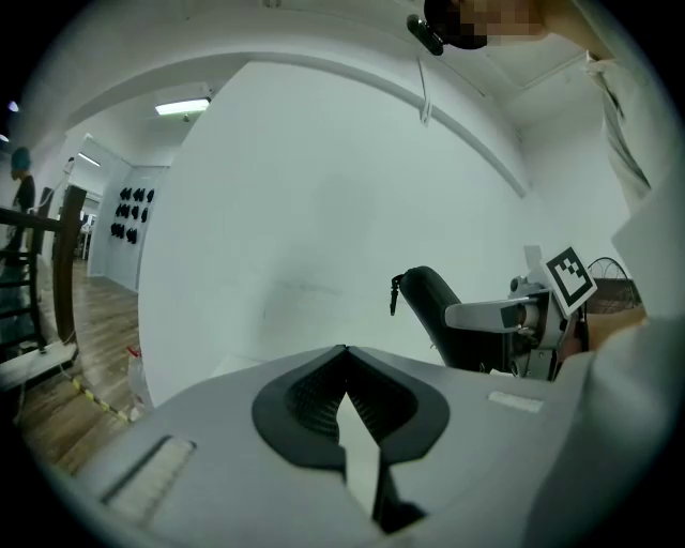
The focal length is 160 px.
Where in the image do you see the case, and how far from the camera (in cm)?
(439,311), 16.5 cm

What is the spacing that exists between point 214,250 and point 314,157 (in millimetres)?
459

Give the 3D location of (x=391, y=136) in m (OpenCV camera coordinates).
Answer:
(0.209, -0.605, 0.576)

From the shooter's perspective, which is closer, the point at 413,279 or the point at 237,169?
the point at 413,279

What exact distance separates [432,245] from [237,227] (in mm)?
730

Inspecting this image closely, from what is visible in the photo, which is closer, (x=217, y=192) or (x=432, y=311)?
(x=432, y=311)

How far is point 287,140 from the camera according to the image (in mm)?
472

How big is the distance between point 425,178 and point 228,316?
936mm

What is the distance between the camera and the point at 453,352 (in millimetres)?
147

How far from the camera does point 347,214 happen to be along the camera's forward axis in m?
0.53

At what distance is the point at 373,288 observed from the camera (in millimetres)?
557

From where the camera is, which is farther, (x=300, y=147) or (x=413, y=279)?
(x=300, y=147)

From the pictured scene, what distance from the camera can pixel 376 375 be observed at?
74mm

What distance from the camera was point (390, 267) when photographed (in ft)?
1.88

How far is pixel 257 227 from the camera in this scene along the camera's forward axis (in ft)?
1.51

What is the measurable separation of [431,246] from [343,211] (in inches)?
15.54

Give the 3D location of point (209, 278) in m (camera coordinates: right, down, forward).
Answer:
(-0.423, 0.019, 0.422)

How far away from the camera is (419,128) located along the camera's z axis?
0.62m
